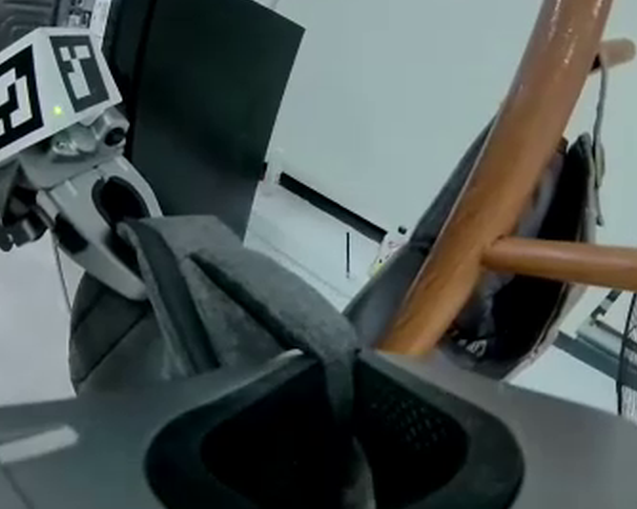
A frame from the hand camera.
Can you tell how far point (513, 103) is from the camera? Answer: 0.103 m
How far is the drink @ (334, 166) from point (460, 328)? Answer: not found
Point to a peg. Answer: (588, 267)
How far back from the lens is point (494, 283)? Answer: 0.174 m
